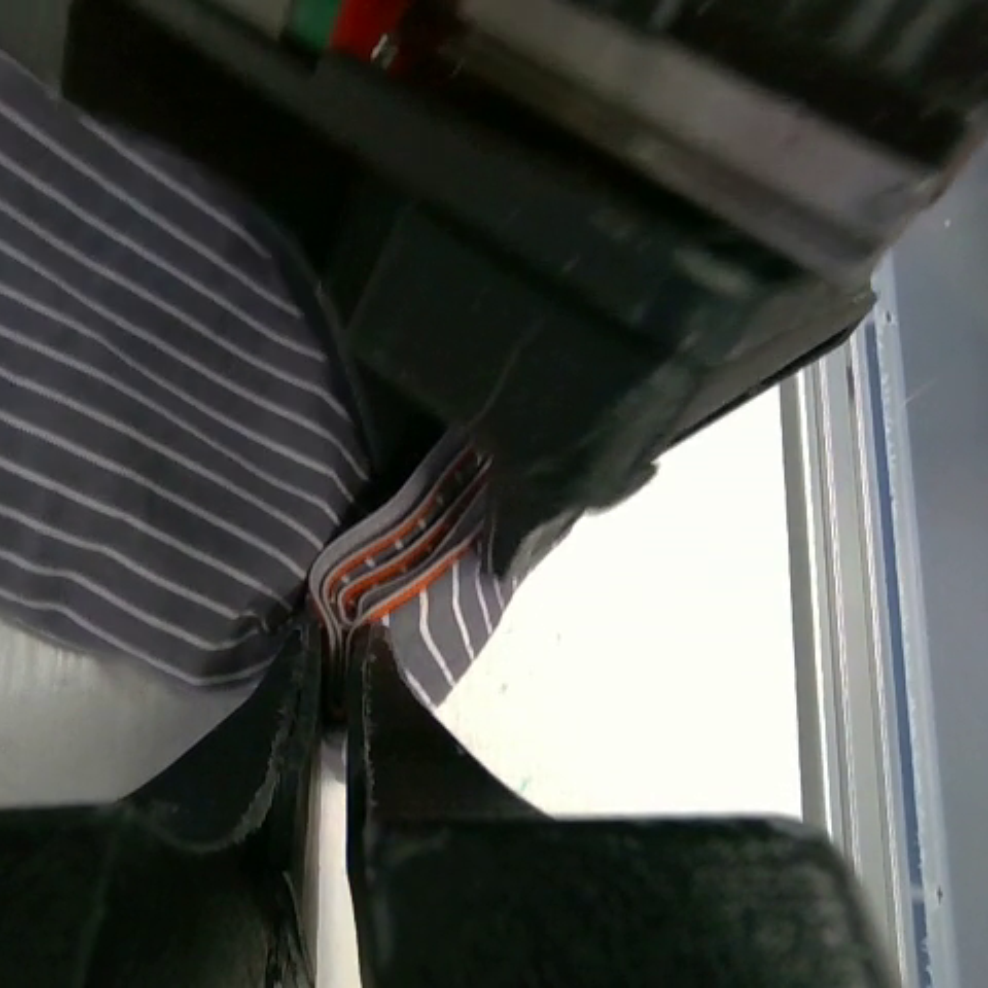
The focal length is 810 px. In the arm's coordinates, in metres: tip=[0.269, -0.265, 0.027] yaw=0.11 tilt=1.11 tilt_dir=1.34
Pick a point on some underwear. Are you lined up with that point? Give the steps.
Underwear: pixel (31, 353)
Going straight down, the gripper lands at: (293, 632)
Error right in the picture ~ -0.057 m
Error up in the picture ~ 0.042 m
Picture right, in the arm's axes = (cos(yaw), sin(yaw)) = (cos(0.11), sin(0.11)) = (0.994, 0.110)
Picture up, in the arm's axes = (-sin(yaw), cos(yaw)) = (-0.110, 0.994)
Move = error right * picture right + error up * picture up = -0.057 * (0.994, 0.110) + 0.042 * (-0.110, 0.994) = (-0.061, 0.035) m
New position = tip + move = (0.269, -0.265) + (-0.061, 0.035) = (0.208, -0.230) m
Length of the move = sqrt((-0.061)**2 + 0.035**2) = 0.070 m
Lined up (within 0.02 m)? 0.070 >= 0.02, so no
